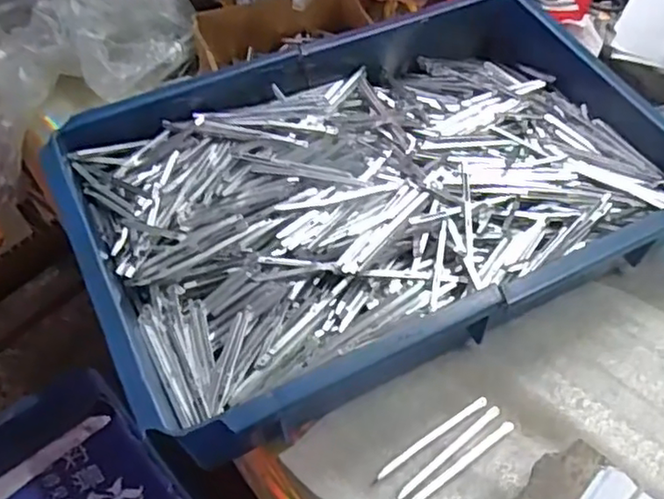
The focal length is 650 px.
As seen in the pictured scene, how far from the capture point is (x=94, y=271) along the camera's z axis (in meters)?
0.416

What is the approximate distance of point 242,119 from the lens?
0.519 m

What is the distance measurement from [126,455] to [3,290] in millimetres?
281

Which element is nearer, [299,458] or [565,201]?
[299,458]

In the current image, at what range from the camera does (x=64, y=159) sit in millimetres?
480

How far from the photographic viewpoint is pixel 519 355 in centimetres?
44.3

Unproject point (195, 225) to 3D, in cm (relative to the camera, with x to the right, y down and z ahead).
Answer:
(-9.6, -1.7, 47.2)

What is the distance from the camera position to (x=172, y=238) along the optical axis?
0.464 metres

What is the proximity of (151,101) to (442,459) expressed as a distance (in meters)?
0.331

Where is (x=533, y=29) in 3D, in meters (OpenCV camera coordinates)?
(0.175, -0.191, 0.558)

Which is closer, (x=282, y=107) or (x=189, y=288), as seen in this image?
(x=189, y=288)

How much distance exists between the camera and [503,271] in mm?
448

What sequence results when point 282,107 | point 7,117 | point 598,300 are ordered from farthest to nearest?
point 7,117 > point 282,107 > point 598,300

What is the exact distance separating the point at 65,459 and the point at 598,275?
0.549m

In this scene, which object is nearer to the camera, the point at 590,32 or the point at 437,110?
the point at 437,110

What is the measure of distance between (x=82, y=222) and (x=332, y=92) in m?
0.220

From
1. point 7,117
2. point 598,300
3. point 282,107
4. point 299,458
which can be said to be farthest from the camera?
point 7,117

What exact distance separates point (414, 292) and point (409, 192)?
7.5 centimetres

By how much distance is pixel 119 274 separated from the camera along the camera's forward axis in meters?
0.434

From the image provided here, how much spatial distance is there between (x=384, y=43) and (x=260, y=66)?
4.36 inches

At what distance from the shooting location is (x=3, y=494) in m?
0.657

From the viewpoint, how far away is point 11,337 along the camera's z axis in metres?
1.021

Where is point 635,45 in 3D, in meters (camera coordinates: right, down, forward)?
(0.253, -0.170, 0.527)
